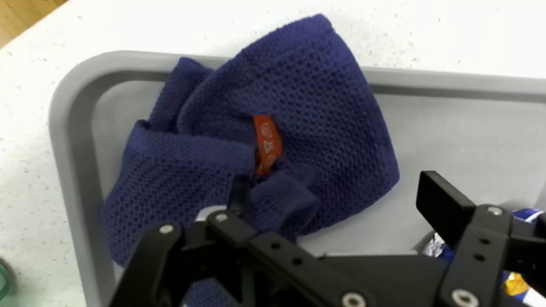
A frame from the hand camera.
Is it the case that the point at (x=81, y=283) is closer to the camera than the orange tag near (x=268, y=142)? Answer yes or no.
no
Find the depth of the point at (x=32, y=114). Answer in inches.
8.5 in
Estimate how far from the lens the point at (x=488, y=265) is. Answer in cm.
8.0 cm
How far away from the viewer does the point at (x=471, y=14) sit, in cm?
21.6 cm
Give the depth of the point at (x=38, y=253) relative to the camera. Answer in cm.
26.1 cm
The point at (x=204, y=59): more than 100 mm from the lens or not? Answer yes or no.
yes
